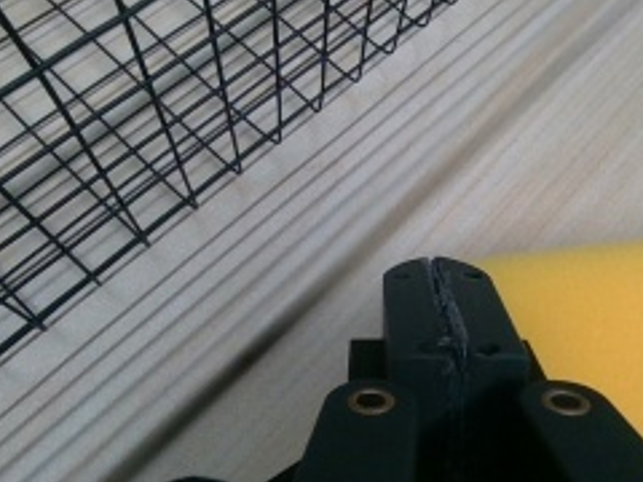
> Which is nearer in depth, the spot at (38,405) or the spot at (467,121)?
the spot at (38,405)
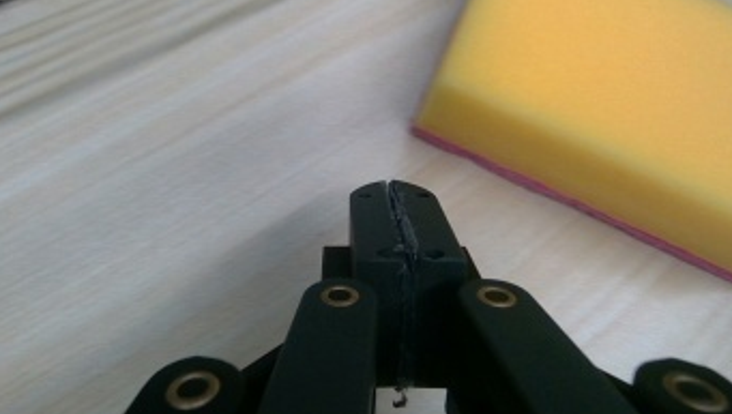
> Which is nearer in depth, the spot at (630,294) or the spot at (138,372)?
the spot at (138,372)
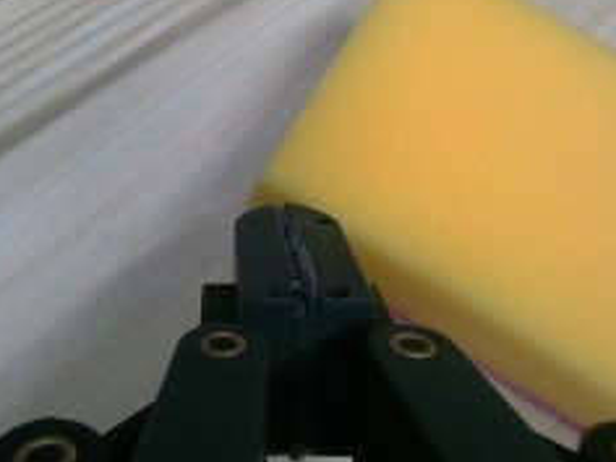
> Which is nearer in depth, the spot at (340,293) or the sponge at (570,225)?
the spot at (340,293)
